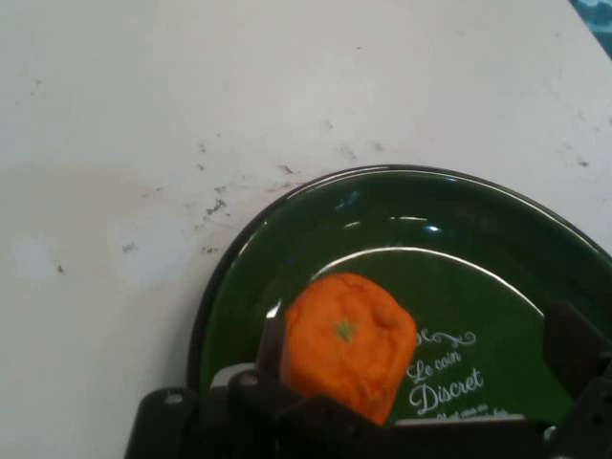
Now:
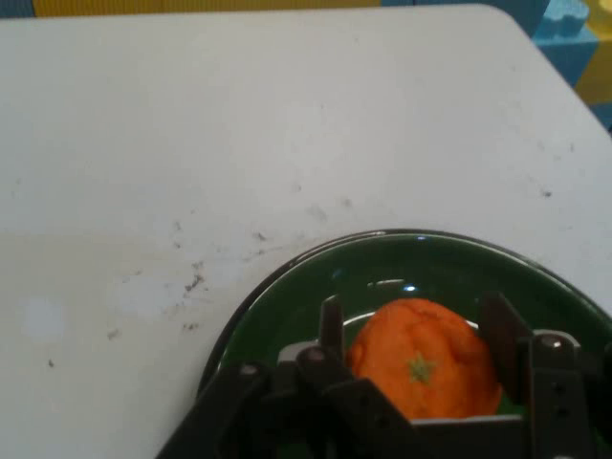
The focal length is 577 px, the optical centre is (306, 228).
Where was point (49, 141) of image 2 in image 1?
[73, 44]
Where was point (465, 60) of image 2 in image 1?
[510, 22]
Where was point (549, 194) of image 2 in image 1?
[586, 164]
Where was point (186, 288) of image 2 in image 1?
[208, 211]
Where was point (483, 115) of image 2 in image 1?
[524, 78]
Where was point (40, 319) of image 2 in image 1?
[52, 223]
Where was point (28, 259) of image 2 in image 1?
[43, 160]
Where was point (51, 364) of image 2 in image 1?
[60, 269]
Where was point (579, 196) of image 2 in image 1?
out of view
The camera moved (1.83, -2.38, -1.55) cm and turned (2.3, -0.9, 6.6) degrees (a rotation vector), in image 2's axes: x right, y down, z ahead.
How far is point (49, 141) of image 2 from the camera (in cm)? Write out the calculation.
Match in image 1: (73, 44)
Lens distortion: small
Corrected for the turn = (73, 44) rotated by (-2.3, 0.9, -6.6) degrees = (68, 97)
Shift in y = 97 - 141 = -44 px
Pixels from centre = 97 - 228 = -131 px
Depth = (focal length × move down - pixels from centre × move ahead) / shift = (577 × (-2.38) - (-131) × (-1.55)) / (-44) = (-1373.26 - 203.05) / (-44) = -1576.31 / (-44) = 35.8 cm
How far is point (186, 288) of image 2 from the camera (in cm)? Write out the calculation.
Match in image 1: (208, 211)
Lens distortion: small
Corrected for the turn = (208, 211) rotated by (-2.3, 0.9, -6.6) degrees = (217, 245)
Shift in y = 245 - 288 = -43 px
Pixels from centre = 245 - 228 = 17 px
Depth = (focal length × move down - pixels from centre × move ahead) / shift = (577 × (-2.38) - 17 × (-1.55)) / (-43) = (-1373.26 - (-26.35)) / (-43) = -1346.91 / (-43) = 31.3 cm
